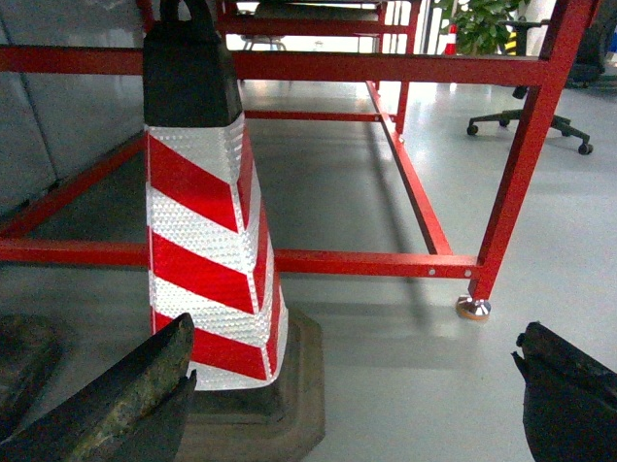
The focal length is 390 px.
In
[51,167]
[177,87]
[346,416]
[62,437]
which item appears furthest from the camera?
[51,167]

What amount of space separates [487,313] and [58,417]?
96.7 centimetres

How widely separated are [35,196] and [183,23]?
3.635ft

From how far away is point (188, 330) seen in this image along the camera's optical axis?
9.3 centimetres

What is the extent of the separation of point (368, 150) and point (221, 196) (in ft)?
5.29

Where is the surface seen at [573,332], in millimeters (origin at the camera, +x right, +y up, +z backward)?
(600, -230, -857)

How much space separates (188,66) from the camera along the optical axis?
43.4cm

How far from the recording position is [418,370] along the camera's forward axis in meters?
0.78

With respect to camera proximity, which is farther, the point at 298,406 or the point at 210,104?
the point at 298,406

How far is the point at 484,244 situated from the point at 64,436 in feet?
2.86

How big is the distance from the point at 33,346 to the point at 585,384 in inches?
35.66

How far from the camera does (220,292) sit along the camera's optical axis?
54.6cm

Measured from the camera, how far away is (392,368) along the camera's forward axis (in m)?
0.78

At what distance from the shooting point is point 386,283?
3.373ft

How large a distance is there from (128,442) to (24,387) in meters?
0.81

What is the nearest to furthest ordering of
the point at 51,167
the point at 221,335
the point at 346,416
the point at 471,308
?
the point at 221,335 → the point at 346,416 → the point at 471,308 → the point at 51,167

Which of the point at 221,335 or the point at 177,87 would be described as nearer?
the point at 177,87

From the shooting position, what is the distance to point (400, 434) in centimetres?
65.9

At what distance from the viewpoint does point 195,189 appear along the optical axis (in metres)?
0.49

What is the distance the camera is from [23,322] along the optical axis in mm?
798

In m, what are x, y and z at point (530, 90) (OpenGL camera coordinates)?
(0.377, 0.239, -0.653)

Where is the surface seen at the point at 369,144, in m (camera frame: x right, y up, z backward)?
(0.332, 0.472, -2.109)

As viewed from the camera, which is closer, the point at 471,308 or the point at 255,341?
the point at 255,341
